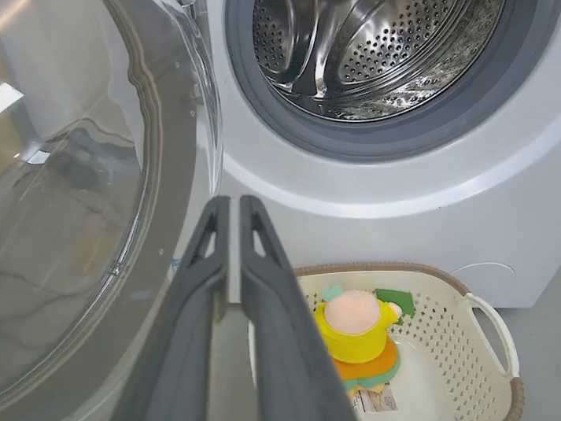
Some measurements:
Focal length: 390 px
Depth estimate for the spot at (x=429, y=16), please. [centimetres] I'd estimate 72.2 cm.
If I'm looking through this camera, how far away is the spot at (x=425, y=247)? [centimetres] I'd say 58.2 cm.
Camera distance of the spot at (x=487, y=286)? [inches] It's 25.1 in away.
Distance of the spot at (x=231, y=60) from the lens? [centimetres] That's 42.0 cm.
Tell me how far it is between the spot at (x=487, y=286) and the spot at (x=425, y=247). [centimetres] About 14.3 cm, straight-line.
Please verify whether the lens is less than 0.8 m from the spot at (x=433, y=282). yes
